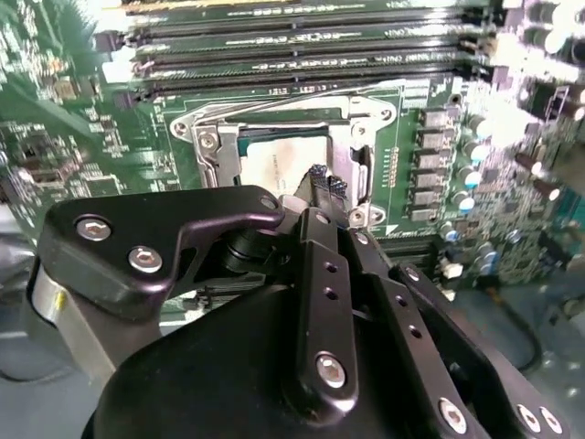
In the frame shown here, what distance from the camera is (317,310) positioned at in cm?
7.4

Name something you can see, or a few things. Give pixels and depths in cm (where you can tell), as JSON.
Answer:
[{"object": "thin wire lever", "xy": [277, 101]}, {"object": "cpu cover", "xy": [212, 155], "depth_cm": 16.9}]

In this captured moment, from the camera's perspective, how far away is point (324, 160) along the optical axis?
16.8 centimetres

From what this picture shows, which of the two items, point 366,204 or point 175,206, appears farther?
point 366,204

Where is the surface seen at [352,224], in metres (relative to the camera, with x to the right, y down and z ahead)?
(0.033, 0.004, 0.194)

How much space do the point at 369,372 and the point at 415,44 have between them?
0.13 meters

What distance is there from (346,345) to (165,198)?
0.06 m

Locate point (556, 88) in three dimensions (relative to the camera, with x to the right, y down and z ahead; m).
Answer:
(0.113, -0.055, 0.153)

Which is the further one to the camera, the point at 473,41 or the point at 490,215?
the point at 490,215

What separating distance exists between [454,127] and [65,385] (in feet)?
0.79

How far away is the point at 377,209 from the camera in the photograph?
0.19m

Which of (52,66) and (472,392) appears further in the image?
(52,66)

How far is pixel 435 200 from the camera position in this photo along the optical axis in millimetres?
193

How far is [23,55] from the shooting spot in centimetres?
14.5

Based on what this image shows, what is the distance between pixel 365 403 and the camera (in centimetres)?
6.7

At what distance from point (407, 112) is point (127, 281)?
0.470ft

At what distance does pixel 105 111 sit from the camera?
159 millimetres

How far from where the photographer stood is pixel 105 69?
0.13 meters
